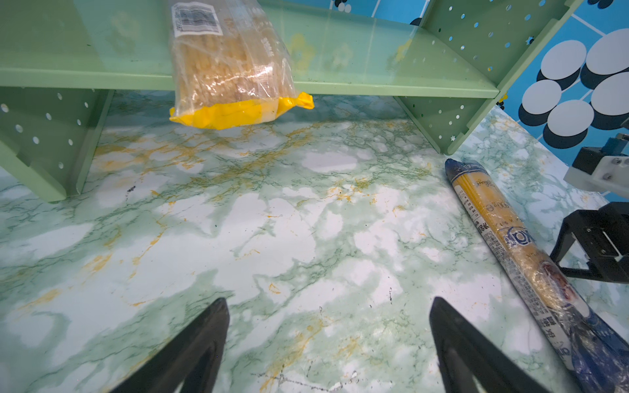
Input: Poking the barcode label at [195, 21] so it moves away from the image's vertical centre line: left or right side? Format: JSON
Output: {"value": "right"}
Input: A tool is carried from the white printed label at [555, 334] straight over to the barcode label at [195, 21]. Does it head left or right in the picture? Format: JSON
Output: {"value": "left"}
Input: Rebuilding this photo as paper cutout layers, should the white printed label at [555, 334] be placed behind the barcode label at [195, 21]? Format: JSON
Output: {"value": "yes"}
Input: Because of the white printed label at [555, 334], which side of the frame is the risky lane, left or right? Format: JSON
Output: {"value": "right"}
